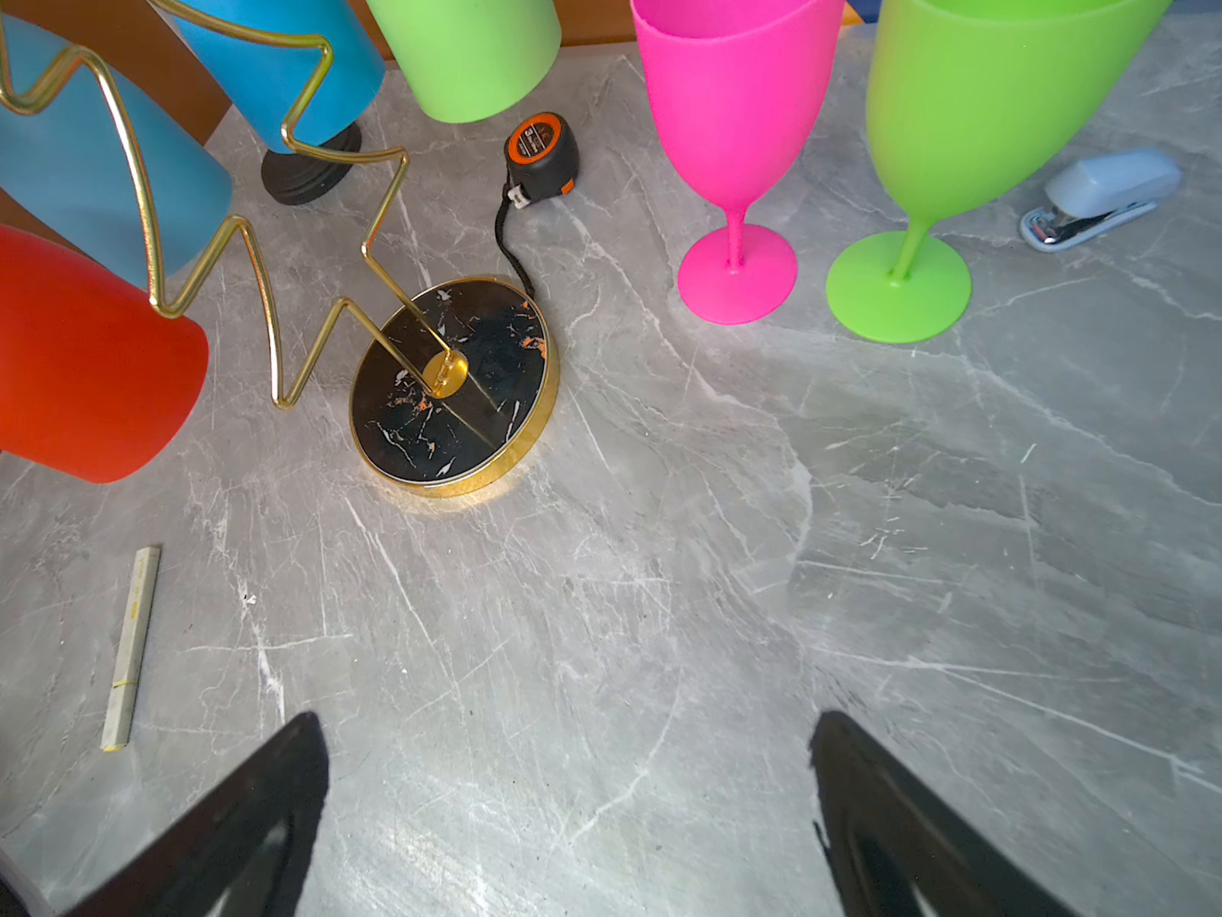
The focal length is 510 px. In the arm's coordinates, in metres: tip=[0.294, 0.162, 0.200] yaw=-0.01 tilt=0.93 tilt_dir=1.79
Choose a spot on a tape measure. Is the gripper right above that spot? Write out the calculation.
Tape measure: at (543, 160)
Where the gripper would land: (683, 718)
Error right in the image: about -0.072 m
Error up in the image: about 0.350 m
Image right, in the arm's axes = (cos(yaw), sin(yaw)) = (cos(-0.01), sin(-0.01)) = (1.000, -0.010)
Image up, in the arm's axes = (-sin(yaw), cos(yaw)) = (0.010, 1.000)
Move = error right * image right + error up * image up = -0.072 * (1.000, -0.010) + 0.350 * (0.010, 1.000) = (-0.068, 0.351) m
Target = tip + move = (0.294, 0.162) + (-0.068, 0.351) = (0.226, 0.513) m
Distance to move = sqrt((-0.068)^2 + 0.351^2) = 0.358 m
Lined up (within 0.02 m)? 0.358 >= 0.02, so no
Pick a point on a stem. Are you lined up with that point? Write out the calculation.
Stem: at (919, 224)
Where the gripper would land: (683, 718)
Error right in the image: about 0.136 m
Error up in the image: about 0.203 m
Image right, in the arm's axes = (cos(yaw), sin(yaw)) = (cos(-0.01), sin(-0.01)) = (1.000, -0.010)
Image up, in the arm's axes = (-sin(yaw), cos(yaw)) = (0.010, 1.000)
Move = error right * image right + error up * image up = 0.136 * (1.000, -0.010) + 0.203 * (0.010, 1.000) = (0.138, 0.202) m
Target = tip + move = (0.294, 0.162) + (0.138, 0.202) = (0.432, 0.364) m
Distance to move = sqrt(0.138^2 + 0.202^2) = 0.245 m
Lined up (within 0.02 m)? 0.245 >= 0.02, so no
